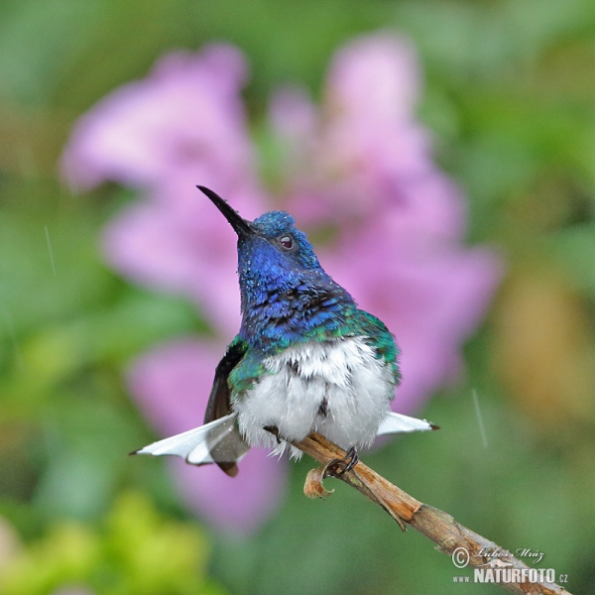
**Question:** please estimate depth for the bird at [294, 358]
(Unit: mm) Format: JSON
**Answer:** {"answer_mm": 352}

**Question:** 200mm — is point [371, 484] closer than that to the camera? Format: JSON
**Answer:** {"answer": false}

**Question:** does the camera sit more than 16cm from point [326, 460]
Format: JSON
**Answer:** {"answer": true}

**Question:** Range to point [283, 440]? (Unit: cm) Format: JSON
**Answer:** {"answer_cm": 33.9}

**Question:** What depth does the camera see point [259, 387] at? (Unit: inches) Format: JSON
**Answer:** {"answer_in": 13.6}

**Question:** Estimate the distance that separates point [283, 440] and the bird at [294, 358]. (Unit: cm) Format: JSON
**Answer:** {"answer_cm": 2.4}

